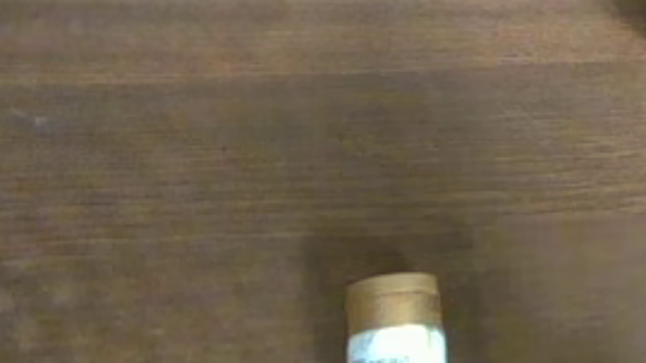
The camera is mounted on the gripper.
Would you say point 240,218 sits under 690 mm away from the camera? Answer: Yes.
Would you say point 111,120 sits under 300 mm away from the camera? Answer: No.
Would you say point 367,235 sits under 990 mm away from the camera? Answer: Yes.
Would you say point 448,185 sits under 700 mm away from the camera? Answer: Yes.
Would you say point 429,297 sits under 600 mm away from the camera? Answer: Yes.
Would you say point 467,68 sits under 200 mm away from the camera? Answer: No.
